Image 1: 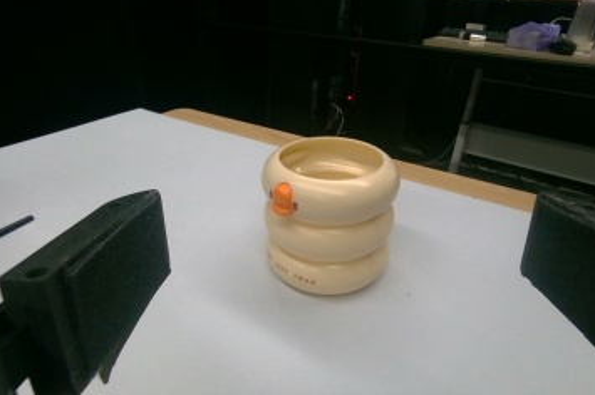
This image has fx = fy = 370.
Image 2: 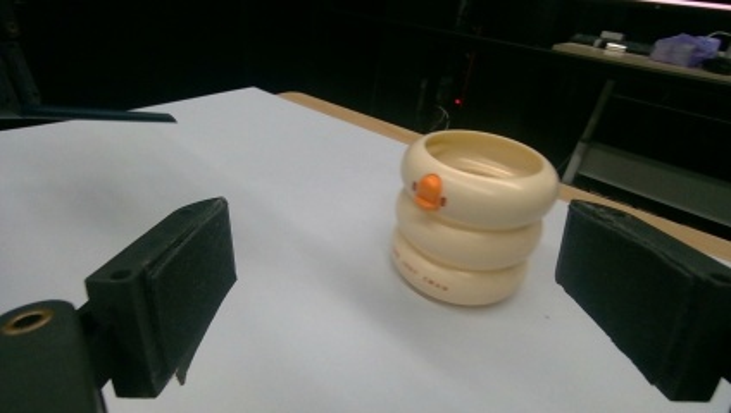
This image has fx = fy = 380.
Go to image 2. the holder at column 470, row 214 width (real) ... 9.5 cm
